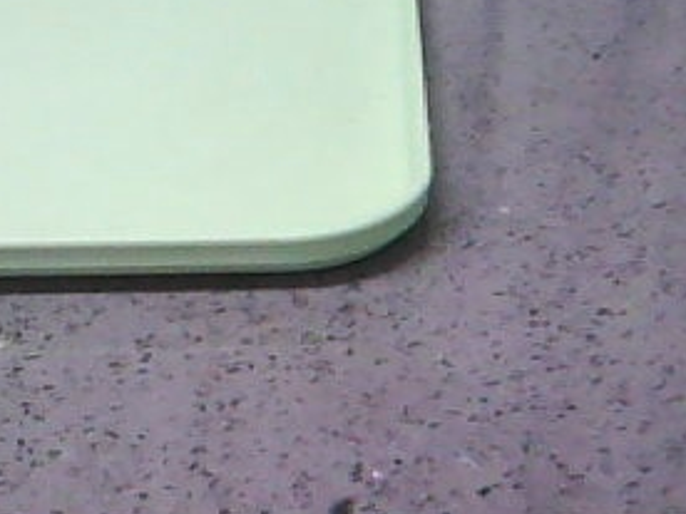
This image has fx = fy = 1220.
The camera is separated from the spot at pixel [466, 453] by 22.9 cm.
The nearer to the camera, of the spot at pixel [607, 470] and the spot at pixel [538, 316], is the spot at pixel [607, 470].
Measured from the camera, the spot at pixel [232, 38] is 41.9 cm away.
